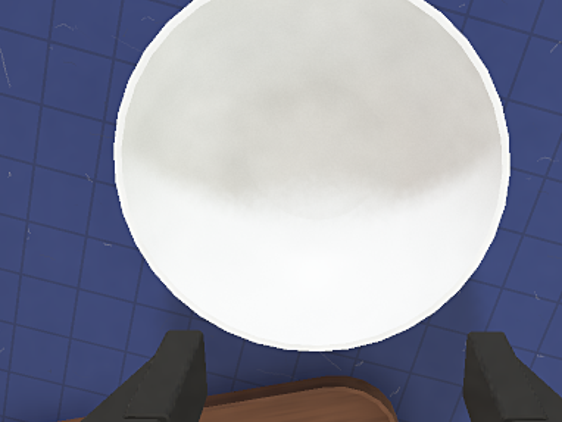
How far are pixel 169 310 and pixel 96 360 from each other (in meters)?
0.051

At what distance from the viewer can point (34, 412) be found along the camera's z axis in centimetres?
36.0

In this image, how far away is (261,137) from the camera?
296 millimetres

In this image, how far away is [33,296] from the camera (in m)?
0.338

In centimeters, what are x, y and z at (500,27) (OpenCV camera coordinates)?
(9.7, -8.1, 27.4)

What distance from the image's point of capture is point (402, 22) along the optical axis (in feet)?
0.811

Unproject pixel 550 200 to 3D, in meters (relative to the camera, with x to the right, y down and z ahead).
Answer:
(0.129, -0.005, 0.294)

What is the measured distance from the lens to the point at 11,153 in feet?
1.036

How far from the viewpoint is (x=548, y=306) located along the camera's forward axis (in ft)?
1.018

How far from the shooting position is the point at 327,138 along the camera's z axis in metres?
0.293

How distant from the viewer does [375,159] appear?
29.3cm

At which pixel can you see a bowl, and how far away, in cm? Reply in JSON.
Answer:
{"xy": [312, 158], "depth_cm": 29.6}

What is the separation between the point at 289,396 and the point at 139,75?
177 mm
